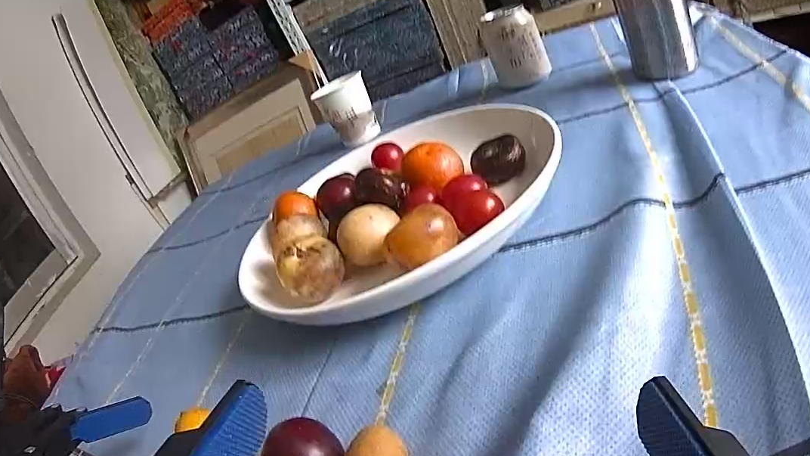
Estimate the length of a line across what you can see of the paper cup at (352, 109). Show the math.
True span ≈ 6.5 cm
Edges: (323, 120), (371, 102)
Span in pixels = √((371 - 323)² + (120 - 102)²) = 51 px
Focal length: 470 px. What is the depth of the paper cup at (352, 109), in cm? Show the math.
Depth = focal length · true span / span in pixels = 470 · 6.5 / 51 = 59.9 cm
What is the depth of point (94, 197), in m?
1.203
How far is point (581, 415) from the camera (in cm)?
16.7
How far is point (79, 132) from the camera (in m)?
1.149
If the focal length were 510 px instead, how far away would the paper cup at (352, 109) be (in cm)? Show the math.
Depth = focal length · true span / span in pixels = 510 · 6.5 / 51 = 65.0 cm
